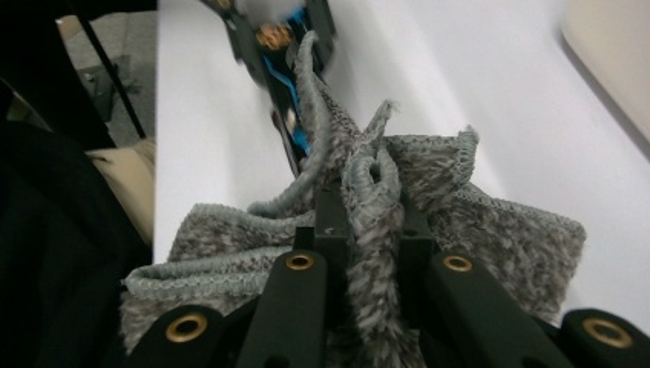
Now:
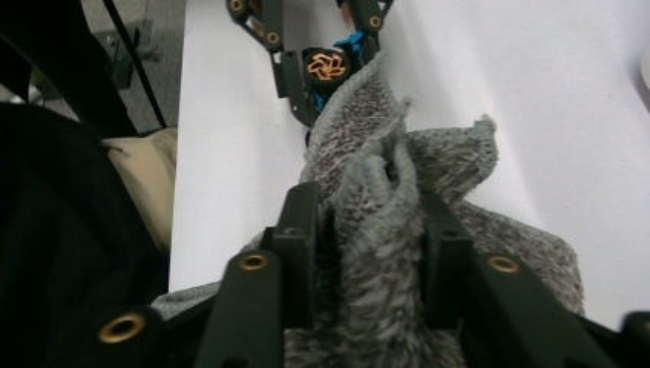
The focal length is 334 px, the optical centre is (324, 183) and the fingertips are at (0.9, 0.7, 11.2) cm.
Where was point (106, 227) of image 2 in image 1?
[93, 225]
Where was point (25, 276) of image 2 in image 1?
[15, 272]
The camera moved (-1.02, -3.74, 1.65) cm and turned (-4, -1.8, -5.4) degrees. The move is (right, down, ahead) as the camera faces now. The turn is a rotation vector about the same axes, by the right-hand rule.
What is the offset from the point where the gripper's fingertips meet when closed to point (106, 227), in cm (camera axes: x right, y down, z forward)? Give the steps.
Same point in image 1: (93, 225)
Lens distortion: small
Corrected for the turn = (93, 225) rotated by (4, 1.8, 5.4) degrees = (107, 180)
Parallax in y = 180 - 227 = -47 px
Pixels from centre = 180 - 183 = -3 px
Depth = (focal length * move down - pixels from centre * move ahead) / parallax = (334 * (-3.74) - (-3) * 1.65) / (-47) = (-1249.16 - (-4.95)) / (-47) = -1244.21 / (-47) = 26.5 cm
Right of the camera = (x - centre x) * depth / focal length = (106 - 324) * 26.5 / 334 = -17.3 cm
Down from the camera = (y - centre y) * depth / focal length = (227 - 183) * 26.5 / 334 = 3.5 cm
Offset = (right, down, depth) - fingertips = (-17.3, 3.5, 26.5) - (0.9, 0.7, 11.2) = (-18.2, 2.8, 15.3) cm
Between the fingers? no
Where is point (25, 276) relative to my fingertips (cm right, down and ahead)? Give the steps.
Same point in image 1: (15, 272)
Lens distortion: small
Corrected for the turn = (15, 272) rotated by (4, 1.8, 5.4) degrees = (32, 218)
Parallax in y = 218 - 276 = -58 px
Pixels from centre = 218 - 183 = 35 px
Depth = (focal length * move down - pixels from centre * move ahead) / parallax = (334 * (-3.74) - 35 * 1.65) / (-58) = (-1249.16 - 57.75) / (-58) = -1306.91 / (-58) = 22.5 cm
Right of the camera ≈ -20.3 cm
Down from the camera ≈ 6.3 cm
Offset = (right, down, depth) - fingertips = (-20.3, 6.3, 22.5) - (0.9, 0.7, 11.2) = (-21.2, 5.6, 11.3) cm
Between the fingers? no
